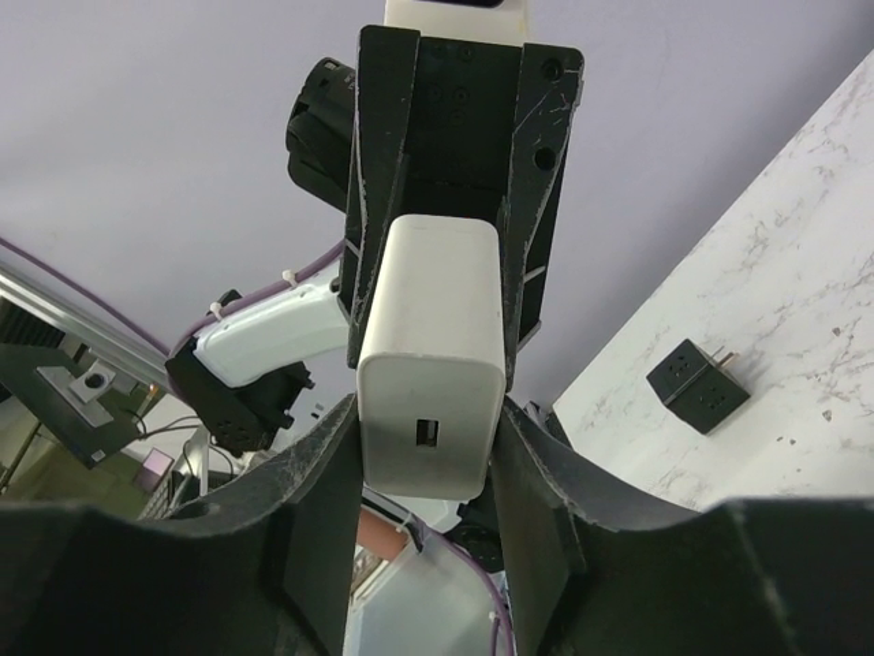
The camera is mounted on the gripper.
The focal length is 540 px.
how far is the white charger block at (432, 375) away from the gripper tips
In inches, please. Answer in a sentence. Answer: The white charger block at (432, 375) lies roughly 1.6 inches from the fingertips.
